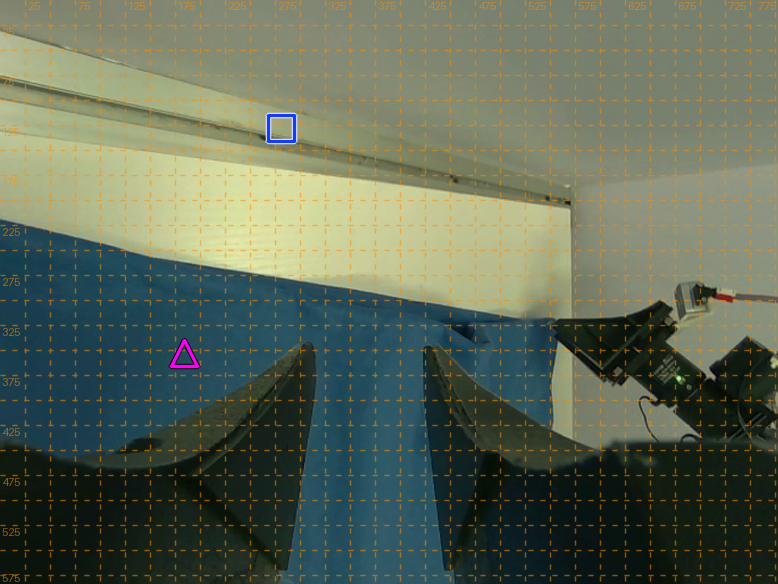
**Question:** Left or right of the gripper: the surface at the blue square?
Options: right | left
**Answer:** left

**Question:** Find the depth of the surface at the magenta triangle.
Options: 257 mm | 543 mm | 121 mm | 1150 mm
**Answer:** 257 mm

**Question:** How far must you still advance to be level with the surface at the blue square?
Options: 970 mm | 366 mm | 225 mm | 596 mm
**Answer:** 225 mm

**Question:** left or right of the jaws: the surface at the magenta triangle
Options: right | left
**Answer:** left

